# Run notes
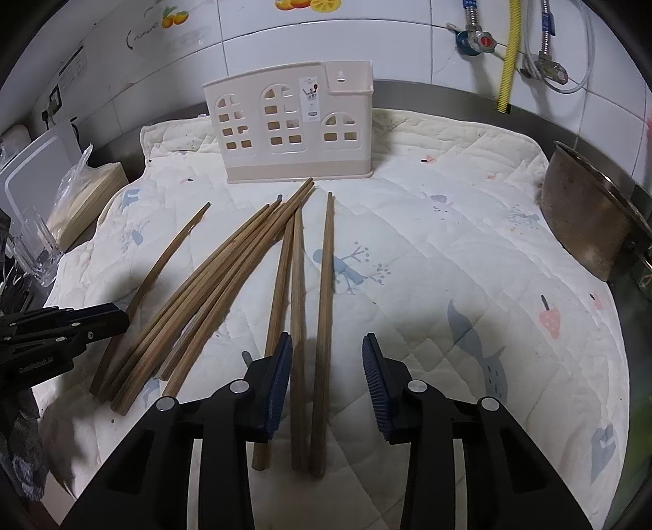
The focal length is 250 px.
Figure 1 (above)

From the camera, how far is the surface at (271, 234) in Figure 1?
20.5 centimetres
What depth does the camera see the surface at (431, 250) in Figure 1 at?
19.2 centimetres
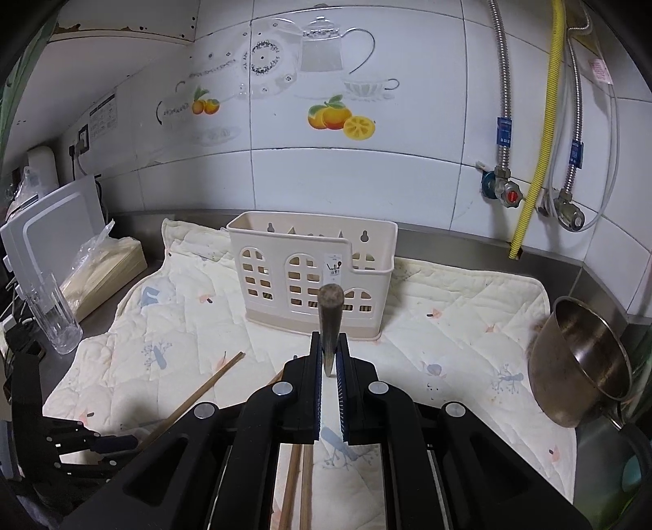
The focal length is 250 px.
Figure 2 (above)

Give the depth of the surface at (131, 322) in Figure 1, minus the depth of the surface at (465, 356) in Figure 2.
-12.4 centimetres
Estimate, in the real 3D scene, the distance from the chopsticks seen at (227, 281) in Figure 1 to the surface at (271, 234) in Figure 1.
5.5 centimetres
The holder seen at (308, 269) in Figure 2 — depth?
27.2 centimetres
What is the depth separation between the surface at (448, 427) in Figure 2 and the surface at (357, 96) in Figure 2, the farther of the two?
23.5 centimetres
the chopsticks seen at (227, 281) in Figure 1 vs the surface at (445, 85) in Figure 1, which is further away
The surface at (445, 85) in Figure 1
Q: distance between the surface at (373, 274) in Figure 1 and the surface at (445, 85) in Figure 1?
34.4 centimetres
